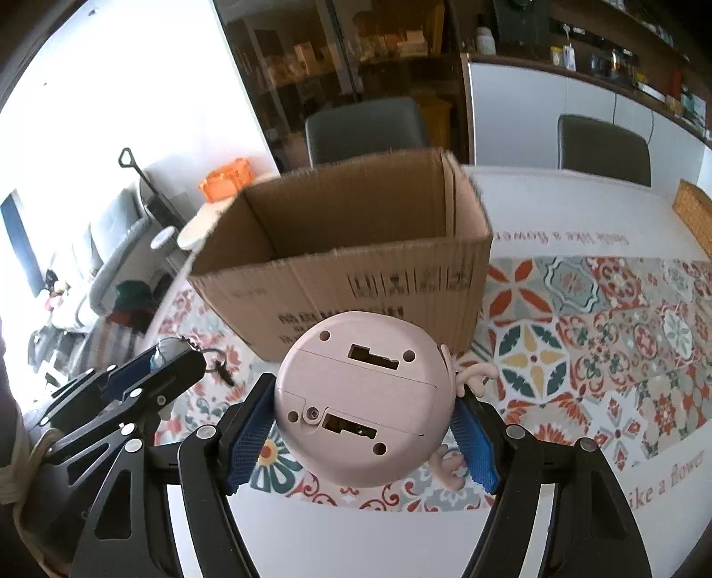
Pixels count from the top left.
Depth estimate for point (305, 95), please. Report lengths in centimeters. about 88.2 cm
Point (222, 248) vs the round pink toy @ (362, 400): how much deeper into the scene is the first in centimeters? about 15.4 cm
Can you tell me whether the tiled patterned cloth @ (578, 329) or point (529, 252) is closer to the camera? the tiled patterned cloth @ (578, 329)
